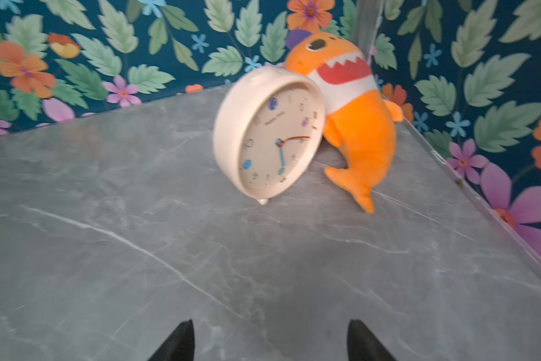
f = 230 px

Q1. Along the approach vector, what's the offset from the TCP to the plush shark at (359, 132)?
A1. 0.197 m

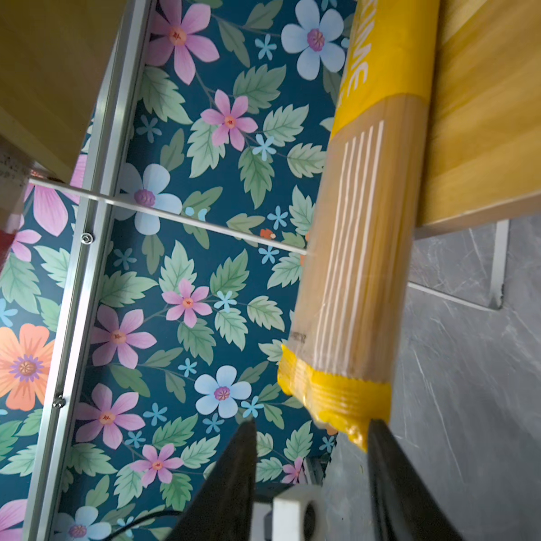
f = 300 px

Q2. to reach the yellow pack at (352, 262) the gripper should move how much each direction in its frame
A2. Right 0.018 m, up 0.034 m and forward 0.043 m

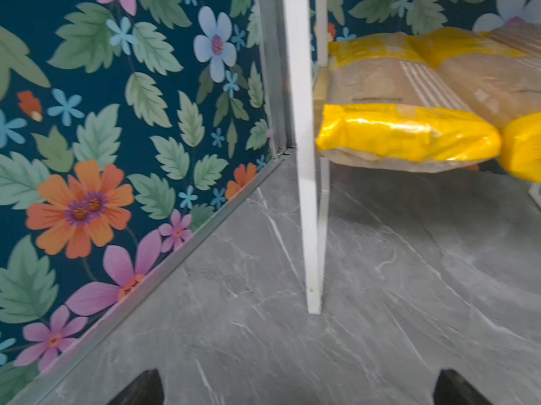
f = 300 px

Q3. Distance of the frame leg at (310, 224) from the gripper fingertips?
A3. 0.137 m

